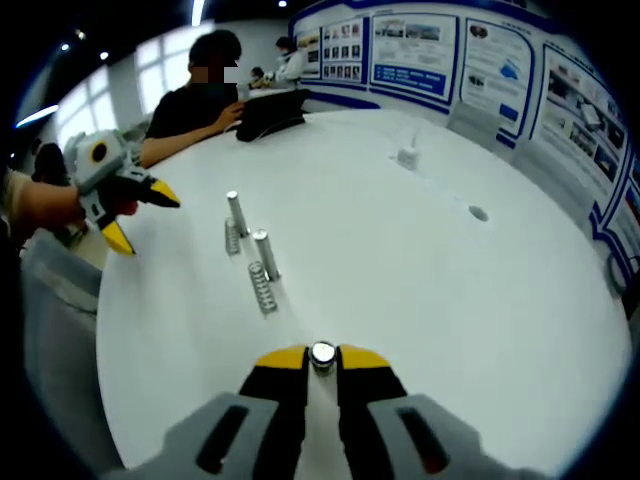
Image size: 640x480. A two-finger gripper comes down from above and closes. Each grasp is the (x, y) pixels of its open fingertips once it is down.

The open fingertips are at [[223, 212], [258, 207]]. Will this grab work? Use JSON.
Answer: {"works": true}

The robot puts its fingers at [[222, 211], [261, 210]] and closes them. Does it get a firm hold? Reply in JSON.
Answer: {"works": true}

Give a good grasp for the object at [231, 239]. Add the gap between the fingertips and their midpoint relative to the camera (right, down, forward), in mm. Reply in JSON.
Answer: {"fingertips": [[223, 227], [247, 204]], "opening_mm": 45, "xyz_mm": [-100, -36, 224]}

